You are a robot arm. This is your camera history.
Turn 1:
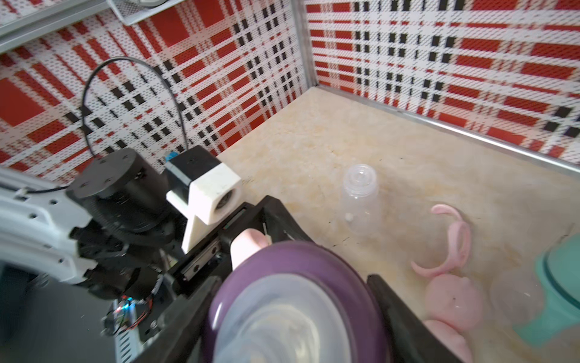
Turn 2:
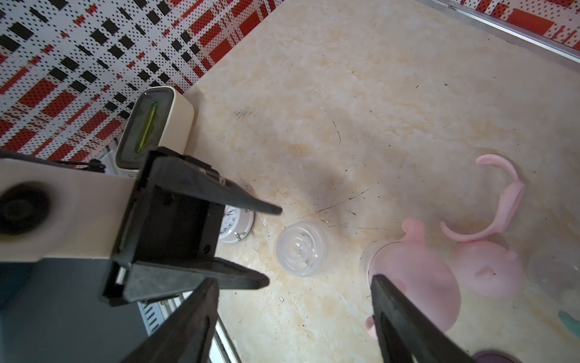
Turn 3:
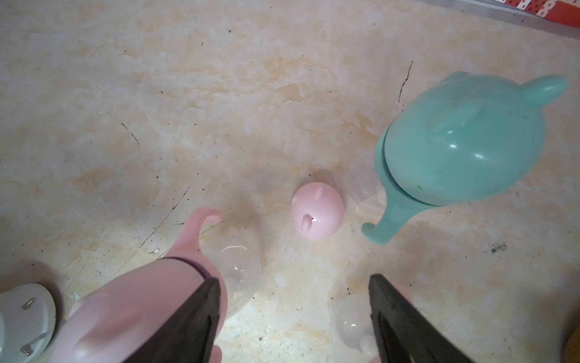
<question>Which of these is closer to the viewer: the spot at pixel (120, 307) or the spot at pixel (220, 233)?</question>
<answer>The spot at pixel (120, 307).</answer>
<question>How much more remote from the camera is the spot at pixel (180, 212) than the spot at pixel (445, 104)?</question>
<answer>Approximately 0.177 meters.</answer>
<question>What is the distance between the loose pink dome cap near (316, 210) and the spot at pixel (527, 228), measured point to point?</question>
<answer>Approximately 0.271 meters.</answer>
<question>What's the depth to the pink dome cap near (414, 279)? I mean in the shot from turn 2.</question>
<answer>Approximately 0.155 meters.</answer>
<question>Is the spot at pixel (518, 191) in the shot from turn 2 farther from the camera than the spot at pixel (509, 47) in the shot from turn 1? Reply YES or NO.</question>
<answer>NO.</answer>
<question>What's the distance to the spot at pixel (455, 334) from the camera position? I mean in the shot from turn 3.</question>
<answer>Approximately 0.239 meters.</answer>
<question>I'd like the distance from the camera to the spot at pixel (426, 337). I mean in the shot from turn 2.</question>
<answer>Approximately 0.062 meters.</answer>
